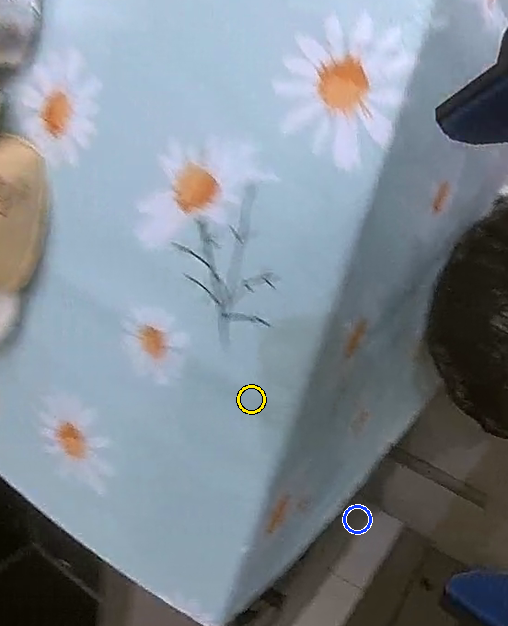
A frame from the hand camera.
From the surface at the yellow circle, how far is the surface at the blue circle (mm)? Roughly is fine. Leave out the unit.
1013
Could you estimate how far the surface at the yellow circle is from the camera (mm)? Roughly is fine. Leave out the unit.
243
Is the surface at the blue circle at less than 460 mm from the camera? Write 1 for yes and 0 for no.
0
